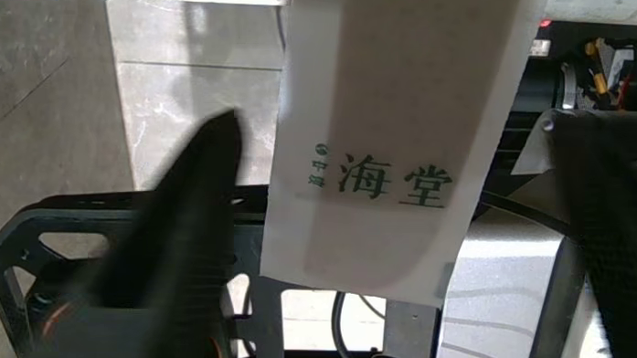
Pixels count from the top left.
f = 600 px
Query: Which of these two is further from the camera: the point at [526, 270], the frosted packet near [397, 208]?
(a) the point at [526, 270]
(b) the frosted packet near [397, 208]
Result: a
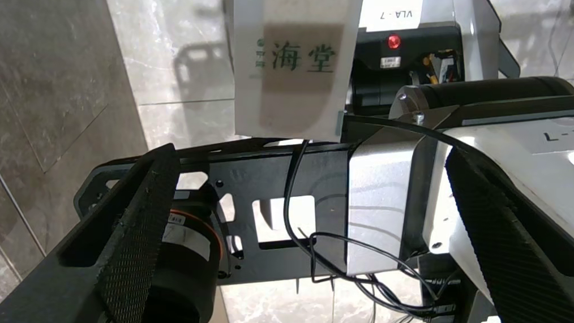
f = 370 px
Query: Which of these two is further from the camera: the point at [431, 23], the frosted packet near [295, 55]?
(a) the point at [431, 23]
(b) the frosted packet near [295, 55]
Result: a
